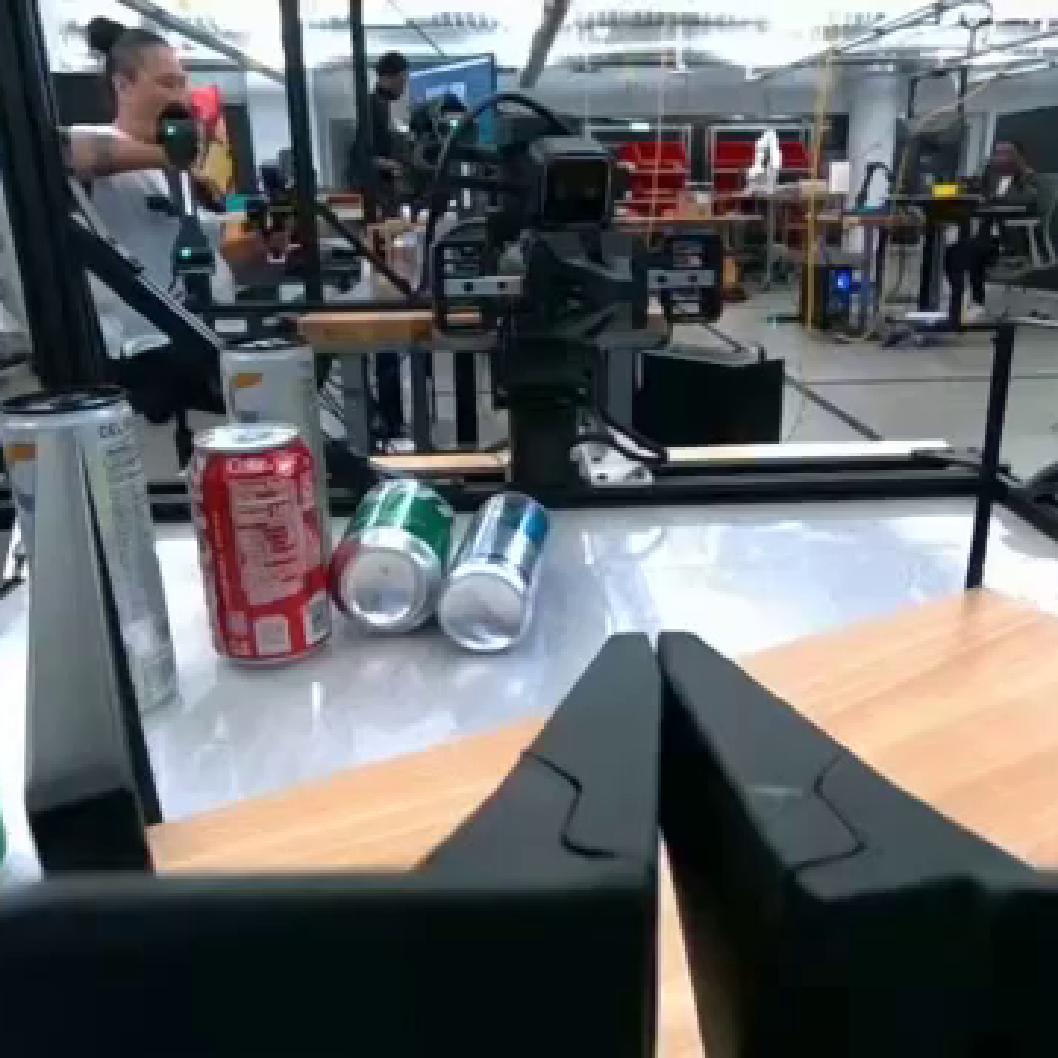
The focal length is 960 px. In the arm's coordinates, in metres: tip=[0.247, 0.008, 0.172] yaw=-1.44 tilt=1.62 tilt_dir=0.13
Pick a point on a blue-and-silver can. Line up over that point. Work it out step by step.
Blue-and-silver can: at (486, 612)
Going straight down, the gripper lands: below the image
Offset right in the image: about -0.056 m
Offset up in the image: about 0.396 m
Image right, in the arm's axes = (cos(yaw), sin(yaw)) = (cos(-1.44), sin(-1.44)) = (0.130, -0.991)
Image up, in the arm's axes = (-sin(yaw), cos(yaw)) = (0.991, 0.130)
Move = offset right * image right + offset up * image up = -0.056 * (0.130, -0.991) + 0.396 * (0.991, 0.130) = (0.385, 0.107) m
New position = tip + move = (0.247, 0.008) + (0.385, 0.107) = (0.632, 0.115) m
Length of the move = sqrt(0.385^2 + 0.107^2) = 0.400 m
Lined up to begin with (within 0.02 m)? 0.400 >= 0.02, so no
